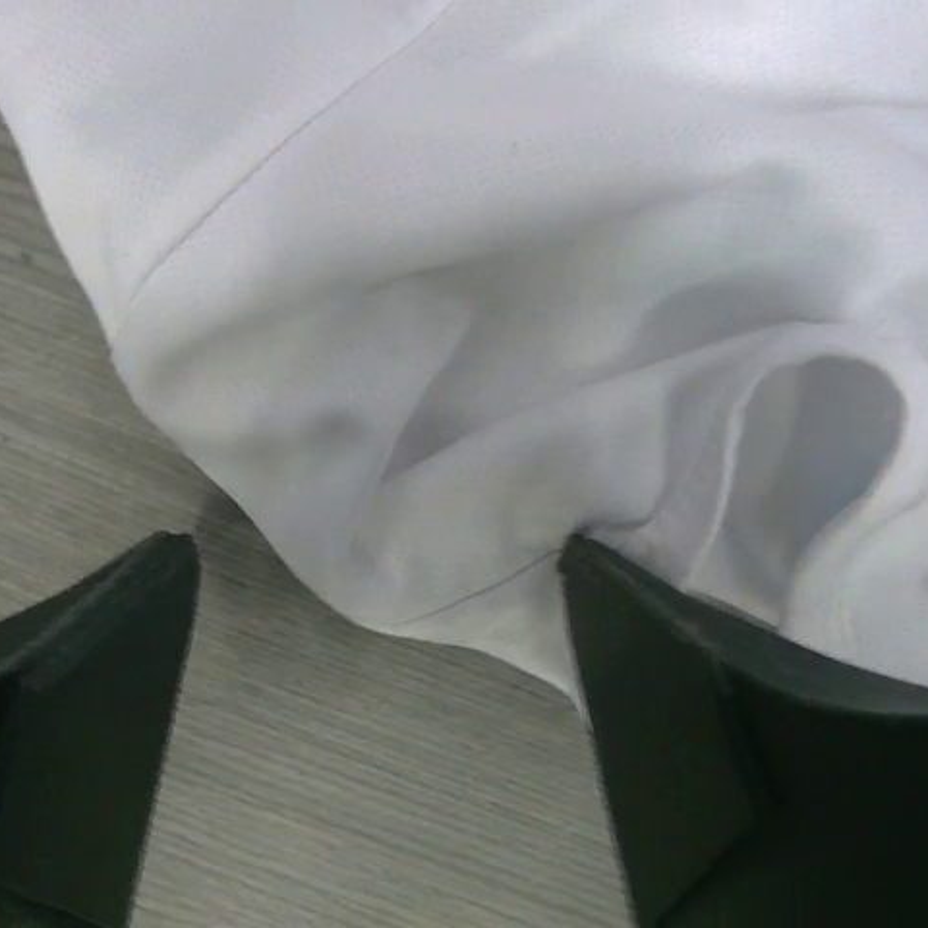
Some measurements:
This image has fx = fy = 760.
Question: What about the fabric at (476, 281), within 3 cm of the jaw tips?
A) No
B) Yes
Answer: A)

